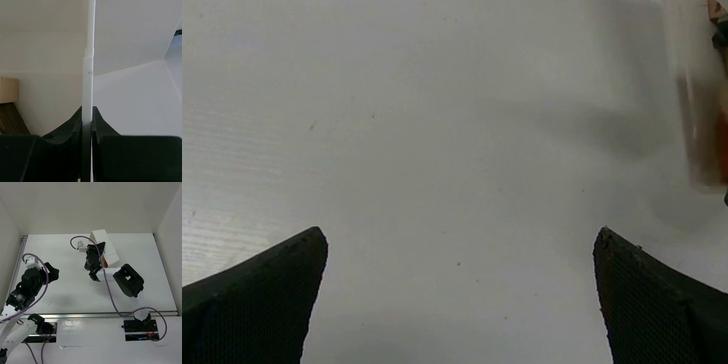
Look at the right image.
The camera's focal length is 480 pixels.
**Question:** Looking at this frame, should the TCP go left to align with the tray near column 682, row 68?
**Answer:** No

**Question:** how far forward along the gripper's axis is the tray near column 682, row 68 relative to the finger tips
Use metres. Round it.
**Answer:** ~0.24 metres

